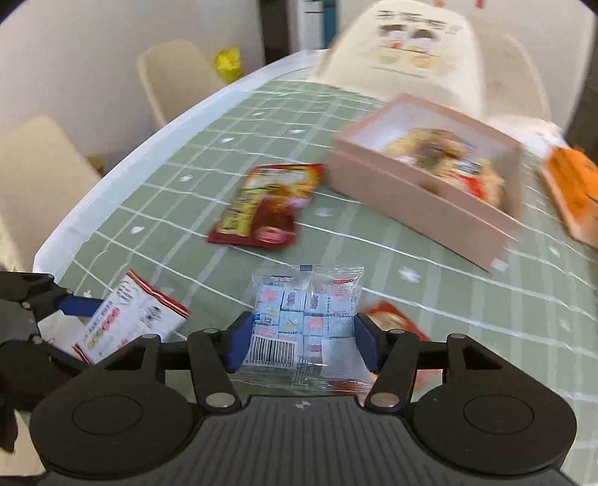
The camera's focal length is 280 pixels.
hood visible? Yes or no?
no
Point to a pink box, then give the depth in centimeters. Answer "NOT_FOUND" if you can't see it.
(373, 183), 26 centimetres
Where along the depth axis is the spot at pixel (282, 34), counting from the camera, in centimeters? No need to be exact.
260 centimetres
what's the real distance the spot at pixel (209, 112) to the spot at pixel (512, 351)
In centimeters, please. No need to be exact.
59 centimetres
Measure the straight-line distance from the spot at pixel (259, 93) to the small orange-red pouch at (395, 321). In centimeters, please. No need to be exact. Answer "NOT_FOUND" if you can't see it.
53 centimetres
